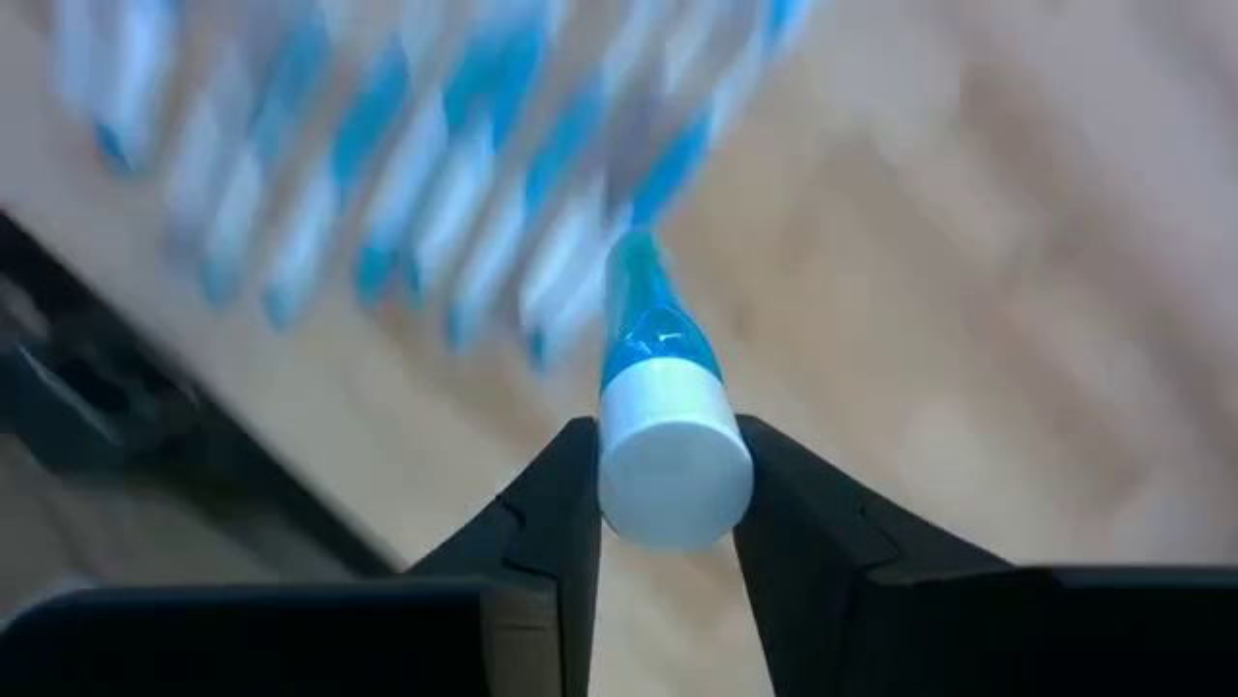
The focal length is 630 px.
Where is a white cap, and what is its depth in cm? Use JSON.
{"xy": [677, 461], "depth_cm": 8.5}
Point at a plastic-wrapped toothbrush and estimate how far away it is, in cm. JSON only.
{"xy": [383, 93], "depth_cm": 24.6}
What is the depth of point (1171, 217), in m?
0.271
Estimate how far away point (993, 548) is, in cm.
29.5
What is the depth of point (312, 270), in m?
0.252
